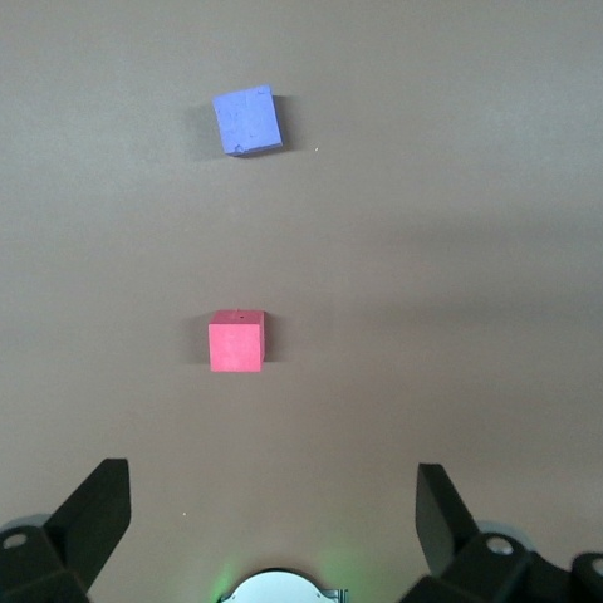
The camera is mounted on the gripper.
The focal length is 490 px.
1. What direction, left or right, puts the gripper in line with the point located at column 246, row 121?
left
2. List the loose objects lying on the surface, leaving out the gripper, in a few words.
a blue cube and a pink cube
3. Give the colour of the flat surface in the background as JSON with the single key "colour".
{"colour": "grey"}
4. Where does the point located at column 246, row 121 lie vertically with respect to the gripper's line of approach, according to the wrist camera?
up: 22.5 cm
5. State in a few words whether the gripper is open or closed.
open
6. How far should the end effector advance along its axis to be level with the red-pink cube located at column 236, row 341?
40.6 cm
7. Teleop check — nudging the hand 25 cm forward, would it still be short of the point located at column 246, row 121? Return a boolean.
true
